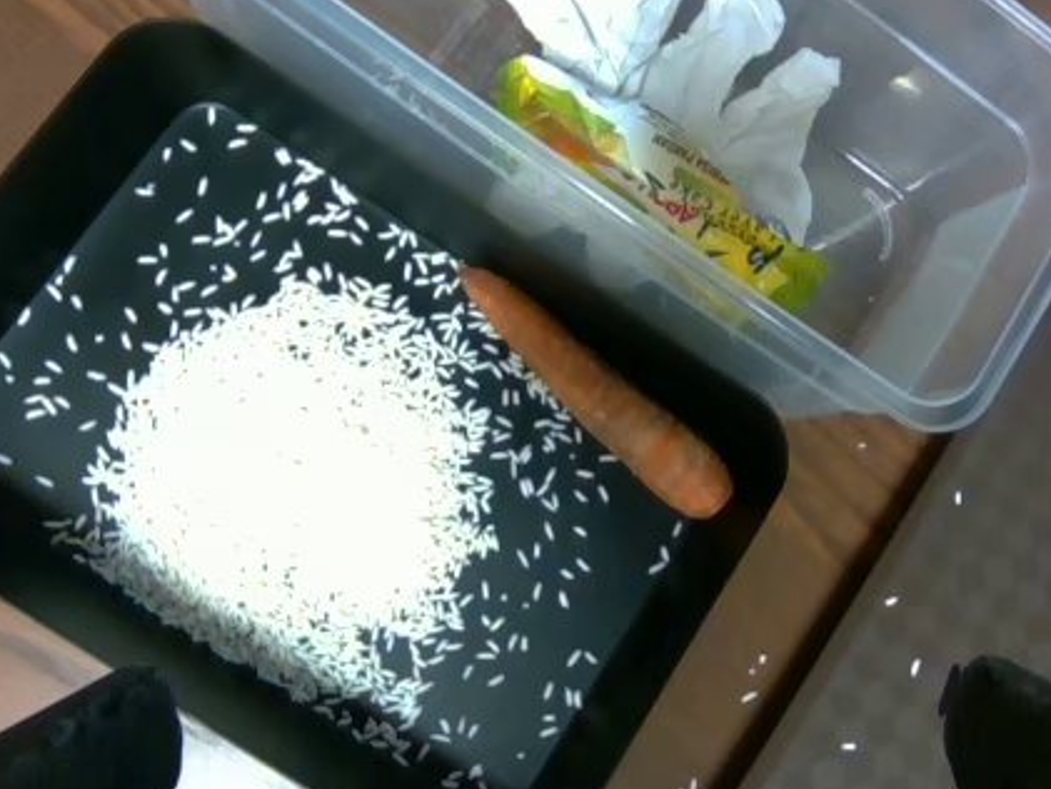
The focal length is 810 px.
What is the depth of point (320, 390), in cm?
30.1
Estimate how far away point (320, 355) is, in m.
0.302
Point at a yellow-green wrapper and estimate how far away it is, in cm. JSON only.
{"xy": [612, 133], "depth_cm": 26.9}
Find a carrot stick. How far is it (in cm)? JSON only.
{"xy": [645, 438], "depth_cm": 29.2}
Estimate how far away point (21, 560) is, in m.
0.278
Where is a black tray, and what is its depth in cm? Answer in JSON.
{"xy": [168, 68], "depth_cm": 28.6}
